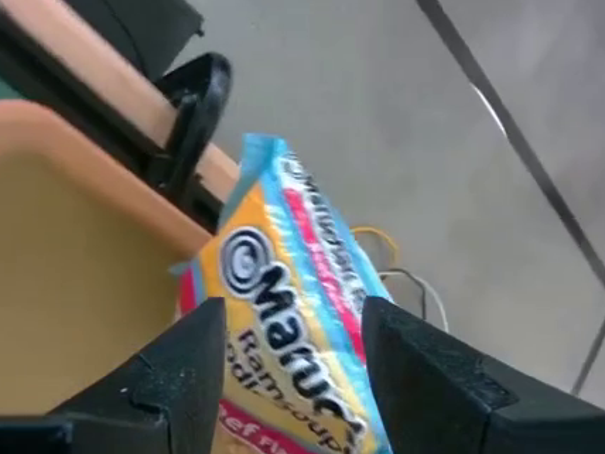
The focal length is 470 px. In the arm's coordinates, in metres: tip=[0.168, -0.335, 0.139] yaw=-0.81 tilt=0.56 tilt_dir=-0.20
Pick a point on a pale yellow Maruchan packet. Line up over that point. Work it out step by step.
Pale yellow Maruchan packet: at (293, 324)
Spot straight below the gripper: (154, 270)
Error right in the picture ≈ 0.021 m
Error up in the picture ≈ -0.011 m
Picture right, in the arm's axes = (cos(yaw), sin(yaw)) = (cos(-0.81), sin(-0.81)) = (0.689, -0.724)
Picture up, in the arm's axes = (-sin(yaw), cos(yaw)) = (0.724, 0.689)
Move = error right · picture right + error up · picture up = 0.021 · (0.689, -0.724) + (-0.011) · (0.724, 0.689) = (0.007, -0.023) m
Goal = tip + move = (0.168, -0.335) + (0.007, -0.023) = (0.175, -0.358) m
Length of the move = √(0.007² + (-0.023)²) = 0.024 m
Lined up before moving (within 0.02 m)? 0.024 ≥ 0.02, so no
